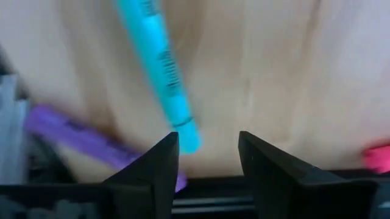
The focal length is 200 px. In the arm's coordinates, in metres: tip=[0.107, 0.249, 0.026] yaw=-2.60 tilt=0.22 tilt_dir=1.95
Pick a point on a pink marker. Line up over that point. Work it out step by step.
Pink marker: at (377, 158)
Spot straight below the gripper: (211, 112)
Error right in the image ≈ 0.129 m
Error up in the image ≈ -0.040 m
Image right, in the arm's axes = (cos(yaw), sin(yaw)) = (cos(-2.60), sin(-2.60)) = (-0.857, -0.516)
Image up, in the arm's axes = (-sin(yaw), cos(yaw)) = (0.516, -0.857)
Move = error right * image right + error up * image up = 0.129 * (-0.857, -0.516) + (-0.040) * (0.516, -0.857) = (-0.131, -0.032) m
Goal = tip + move = (0.107, 0.249) + (-0.131, -0.032) = (-0.024, 0.217) m
Length of the move = sqrt((-0.131)^2 + (-0.032)^2) = 0.135 m
Lined up before the move (within 0.02 m)? 0.135 >= 0.02, so no
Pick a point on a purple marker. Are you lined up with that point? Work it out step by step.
Purple marker: at (91, 143)
Spot straight below the gripper: (211, 112)
Error right in the image ≈ -0.082 m
Error up in the image ≈ -0.020 m
Image right, in the arm's axes = (cos(yaw), sin(yaw)) = (cos(-2.60), sin(-2.60)) = (-0.857, -0.516)
Image up, in the arm's axes = (-sin(yaw), cos(yaw)) = (0.516, -0.857)
Move = error right * image right + error up * image up = -0.082 * (-0.857, -0.516) + (-0.020) * (0.516, -0.857) = (0.060, 0.059) m
Goal = tip + move = (0.107, 0.249) + (0.060, 0.059) = (0.167, 0.308) m
Length of the move = sqrt(0.060^2 + 0.059^2) = 0.084 m
Lined up (within 0.02 m)? 0.084 >= 0.02, so no
